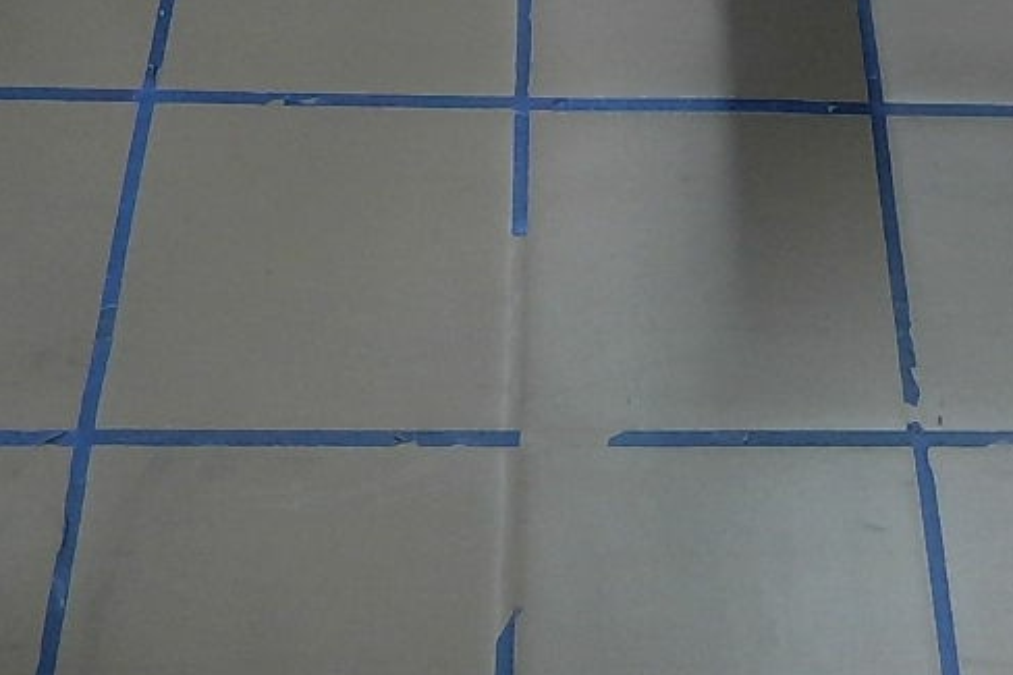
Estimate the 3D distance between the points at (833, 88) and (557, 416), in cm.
30.4
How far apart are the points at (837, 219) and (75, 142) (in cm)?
49.7
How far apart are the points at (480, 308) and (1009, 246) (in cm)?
34.3
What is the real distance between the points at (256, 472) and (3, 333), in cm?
18.1
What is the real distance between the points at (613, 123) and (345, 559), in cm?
33.0
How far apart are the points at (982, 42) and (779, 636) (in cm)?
44.5
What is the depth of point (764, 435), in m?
0.86
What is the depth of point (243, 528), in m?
0.82
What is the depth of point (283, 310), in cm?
89.0
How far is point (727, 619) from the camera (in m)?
0.81
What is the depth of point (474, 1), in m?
1.01
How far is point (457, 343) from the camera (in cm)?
87.9
